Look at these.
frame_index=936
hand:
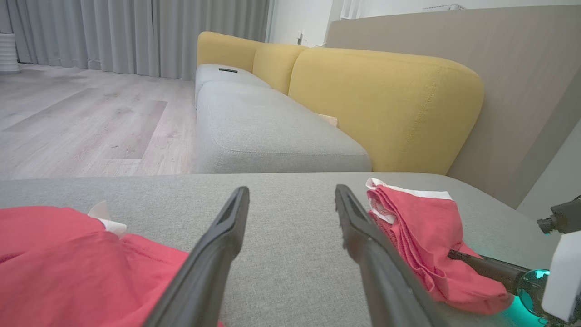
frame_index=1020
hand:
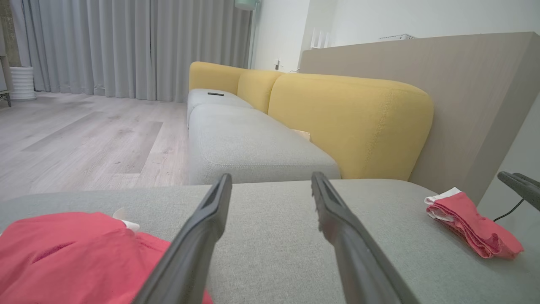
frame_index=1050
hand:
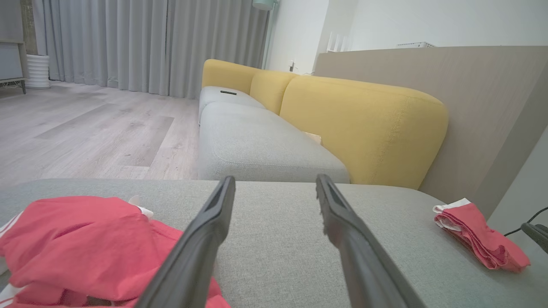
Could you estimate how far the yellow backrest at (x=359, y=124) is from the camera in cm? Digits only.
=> 86.7
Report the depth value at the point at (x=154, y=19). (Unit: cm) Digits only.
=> 286.8
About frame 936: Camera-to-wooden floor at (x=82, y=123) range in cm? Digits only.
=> 131.4
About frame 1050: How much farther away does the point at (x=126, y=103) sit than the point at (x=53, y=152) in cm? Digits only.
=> 126.2
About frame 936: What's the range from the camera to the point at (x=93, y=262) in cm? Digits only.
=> 14.9
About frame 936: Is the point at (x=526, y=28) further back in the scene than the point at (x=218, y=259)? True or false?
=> True
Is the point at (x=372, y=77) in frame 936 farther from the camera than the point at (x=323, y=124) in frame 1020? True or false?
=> False
